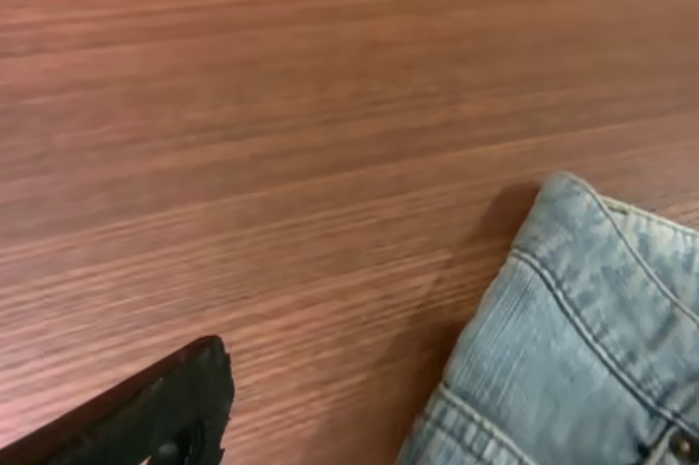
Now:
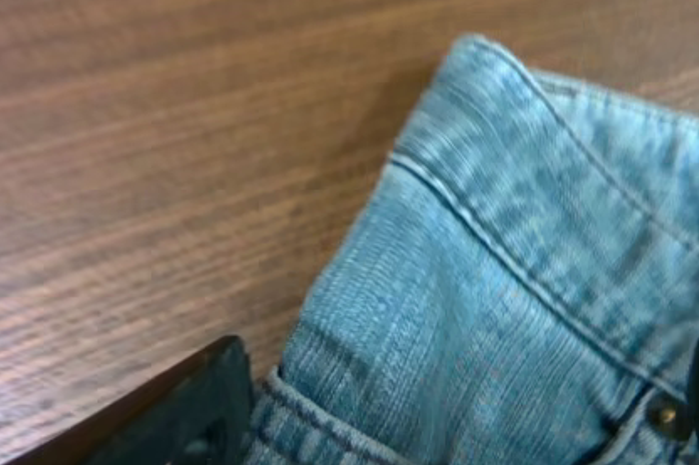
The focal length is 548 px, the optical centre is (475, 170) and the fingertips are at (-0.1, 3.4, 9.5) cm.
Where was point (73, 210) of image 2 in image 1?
[296, 269]
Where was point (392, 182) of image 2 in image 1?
[517, 269]
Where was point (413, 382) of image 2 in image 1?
[523, 404]
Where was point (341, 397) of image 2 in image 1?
[483, 406]
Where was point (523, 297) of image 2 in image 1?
[589, 354]
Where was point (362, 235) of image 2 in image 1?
[498, 303]
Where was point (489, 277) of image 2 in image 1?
[568, 338]
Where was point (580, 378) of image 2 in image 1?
[624, 415]
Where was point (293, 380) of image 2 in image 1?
[455, 391]
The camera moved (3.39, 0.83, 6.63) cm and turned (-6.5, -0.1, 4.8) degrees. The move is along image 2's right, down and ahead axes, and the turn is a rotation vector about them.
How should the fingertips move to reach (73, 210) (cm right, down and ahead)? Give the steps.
In image 1: (296, 269)
Lens distortion: small
Without the rotation = (296, 269) rotated by (6.5, 0.1, -4.8) degrees = (306, 220)
Disparity in x = 306 − 73 = 233 px
Pixels from centre = 306 − 475 = -169 px
Depth = (focal length × move right − pixels from centre × move ahead) ÷ disparity = (548 × 3.39 − (-169) × 6.63) ÷ 233 = (1857.72 − (-1120.47)) ÷ 233 = 2978.19 ÷ 233 = 12.8 cm
Right of the camera = (x − centre x) × depth ÷ focal length = (73 − 475) × 12.8 ÷ 548 = -9.4 cm
Down from the camera = (y − centre y) × depth ÷ focal length = (210 − 170) × 12.8 ÷ 548 = 0.9 cm
From the fingertips = (right, down, depth) − fingertips = (-9.4, 0.9, 12.8) − (-0.1, 3.4, 9.5) = (-9.3, -2.5, 3.3) cm
Between the fingers? no
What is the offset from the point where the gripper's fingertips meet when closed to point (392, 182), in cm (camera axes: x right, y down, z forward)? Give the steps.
In image 1: (517, 269)
Lens distortion: small
Without the rotation = (517, 269) rotated by (6.5, 0.1, -4.8) degrees = (523, 202)
Disparity in x = 523 − 392 = 131 px
Pixels from centre = 523 − 475 = 48 px
Depth = (focal length × move right − pixels from centre × move ahead) ÷ disparity = (548 × 3.39 − 48 × 6.63) ÷ 131 = (1857.72 − 318.24) ÷ 131 = 1539.48 ÷ 131 = 11.8 cm
Right of the camera = (x − centre x) × depth ÷ focal length = (392 − 475) × 11.8 ÷ 548 = -1.8 cm
Down from the camera = (y − centre y) × depth ÷ focal length = (182 − 170) × 11.8 ÷ 548 = 0.3 cm
From the fingertips = (right, down, depth) − fingertips = (-1.8, 0.3, 11.8) − (-0.1, 3.4, 9.5) = (-1.7, -3.1, 2.3) cm
Between the fingers? no
